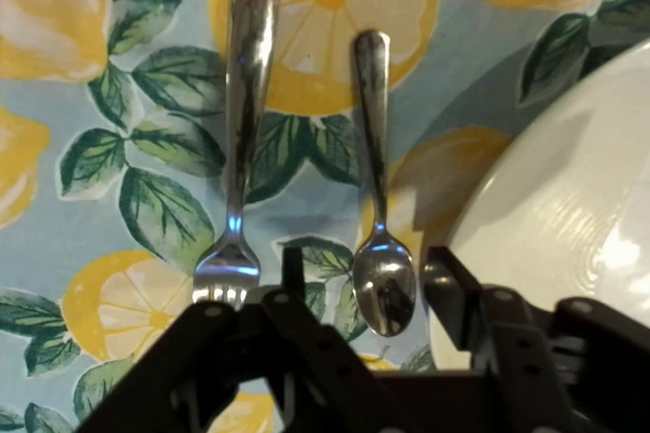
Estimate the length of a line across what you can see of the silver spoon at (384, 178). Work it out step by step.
Physical size ≈ 12.4 cm
Opposite edges: (384, 33), (384, 335)
Size in pixels = 335 - 33 = 302 px
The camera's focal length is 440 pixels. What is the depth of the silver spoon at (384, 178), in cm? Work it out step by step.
Distance from the camera = focal length · physical size / size in pixels = 440 · 12.4 / 302 = 18.1 cm
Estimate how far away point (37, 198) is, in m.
0.174
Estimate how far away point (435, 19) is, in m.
0.156
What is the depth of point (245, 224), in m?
0.189
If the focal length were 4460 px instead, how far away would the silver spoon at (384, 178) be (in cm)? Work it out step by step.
Distance from the camera = focal length · physical size / size in pixels = 4460 · 12.4 / 302 = 183.1 cm
